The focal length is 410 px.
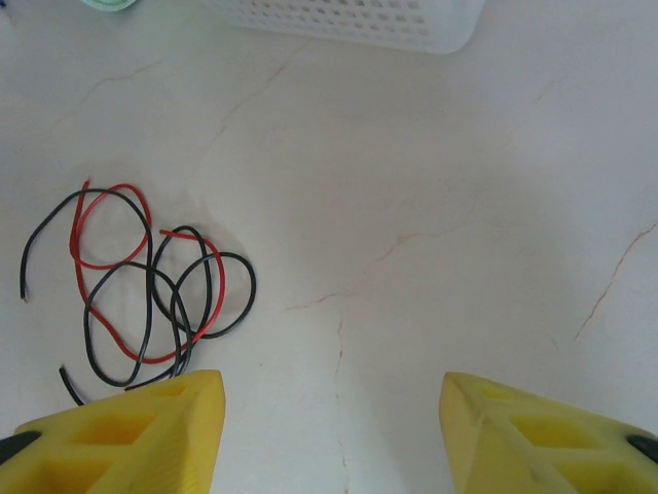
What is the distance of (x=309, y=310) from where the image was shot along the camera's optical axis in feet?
0.811

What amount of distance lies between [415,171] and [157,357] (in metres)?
0.209

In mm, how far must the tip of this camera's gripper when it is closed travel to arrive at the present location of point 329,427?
148

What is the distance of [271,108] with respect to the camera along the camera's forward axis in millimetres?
298

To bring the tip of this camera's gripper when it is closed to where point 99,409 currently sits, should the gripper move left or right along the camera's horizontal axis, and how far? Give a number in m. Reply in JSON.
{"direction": "left", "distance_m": 0.042}

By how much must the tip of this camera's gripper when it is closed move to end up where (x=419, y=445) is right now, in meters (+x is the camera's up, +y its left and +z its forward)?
(-0.069, -0.047, 0.115)

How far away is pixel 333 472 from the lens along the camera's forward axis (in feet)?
0.716

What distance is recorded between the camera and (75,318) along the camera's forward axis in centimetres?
30.4

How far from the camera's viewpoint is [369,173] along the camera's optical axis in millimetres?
259

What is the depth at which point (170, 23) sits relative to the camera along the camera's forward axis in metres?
0.359

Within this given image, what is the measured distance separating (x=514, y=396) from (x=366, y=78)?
24.8 cm

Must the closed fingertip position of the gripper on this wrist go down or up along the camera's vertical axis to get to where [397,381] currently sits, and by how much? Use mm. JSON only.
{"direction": "down", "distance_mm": 40}

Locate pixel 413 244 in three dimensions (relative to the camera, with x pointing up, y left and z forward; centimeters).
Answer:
(0.2, -5.1, 23.8)

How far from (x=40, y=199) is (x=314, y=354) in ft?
0.950

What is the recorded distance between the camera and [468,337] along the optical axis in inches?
8.48

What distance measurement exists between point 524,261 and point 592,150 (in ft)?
0.239

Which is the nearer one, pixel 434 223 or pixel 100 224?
pixel 434 223

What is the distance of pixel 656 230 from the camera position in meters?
0.201

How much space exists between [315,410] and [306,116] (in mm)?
193

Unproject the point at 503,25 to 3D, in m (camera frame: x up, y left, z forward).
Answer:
(0.142, -0.113, 0.256)

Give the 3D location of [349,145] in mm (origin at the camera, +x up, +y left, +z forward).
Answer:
(67, -15, 269)

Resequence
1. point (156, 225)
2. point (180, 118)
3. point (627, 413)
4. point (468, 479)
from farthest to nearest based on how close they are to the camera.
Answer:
point (180, 118) → point (156, 225) → point (627, 413) → point (468, 479)

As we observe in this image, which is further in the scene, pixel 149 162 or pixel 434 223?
pixel 149 162

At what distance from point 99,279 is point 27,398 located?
0.333ft

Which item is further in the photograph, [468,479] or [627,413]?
[627,413]

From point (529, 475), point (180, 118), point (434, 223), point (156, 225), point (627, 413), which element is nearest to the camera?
point (529, 475)

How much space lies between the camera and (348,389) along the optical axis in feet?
0.747
